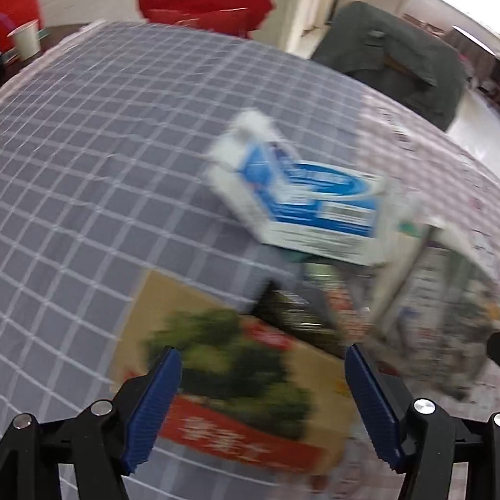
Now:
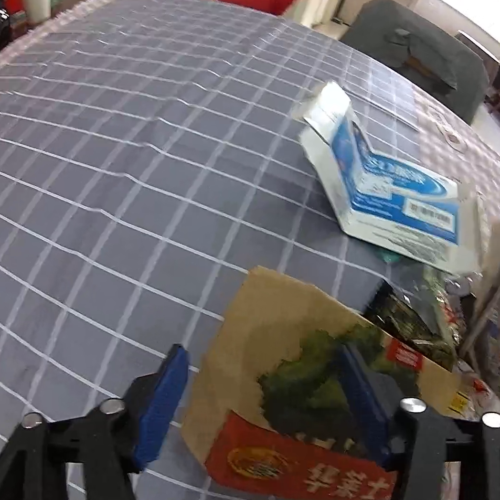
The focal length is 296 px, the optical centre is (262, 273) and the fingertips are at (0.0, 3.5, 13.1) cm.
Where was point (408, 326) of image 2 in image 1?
[289, 315]
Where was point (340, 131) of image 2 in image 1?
[254, 156]
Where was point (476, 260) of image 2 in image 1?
[392, 251]
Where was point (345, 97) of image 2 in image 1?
[265, 123]
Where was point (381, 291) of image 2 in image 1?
[270, 287]
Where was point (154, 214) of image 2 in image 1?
[106, 234]
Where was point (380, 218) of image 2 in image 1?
[294, 224]
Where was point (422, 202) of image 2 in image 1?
[342, 203]
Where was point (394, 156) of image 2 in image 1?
[323, 163]
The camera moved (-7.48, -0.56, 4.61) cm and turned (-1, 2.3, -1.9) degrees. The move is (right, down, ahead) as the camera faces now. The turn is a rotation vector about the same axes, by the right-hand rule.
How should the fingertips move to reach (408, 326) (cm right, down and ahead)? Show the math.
Same point in image 1: (289, 315)
Lens distortion: too large to triangulate
Estimated depth ~ 16.3 cm
Right of the camera ~ 8.9 cm
Down from the camera ~ 3.2 cm
From the fingertips = (right, down, depth) - fingertips = (8.9, 3.2, 16.3) - (0.0, 3.5, 13.1) = (8.9, -0.3, 3.2) cm
If I closed now, would that point be between the fingertips? no
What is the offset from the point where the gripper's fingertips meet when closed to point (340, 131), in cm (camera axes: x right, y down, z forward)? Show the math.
Same point in image 1: (254, 156)
Lens distortion: too large to triangulate
Estimated depth ~ 20.2 cm
Right of the camera ~ 5.9 cm
Down from the camera ~ -10.9 cm
From the fingertips = (right, down, depth) - fingertips = (5.9, -10.9, 20.2) - (0.0, 3.5, 13.1) = (5.9, -14.4, 7.1) cm
If I closed now, would that point be between the fingertips? no
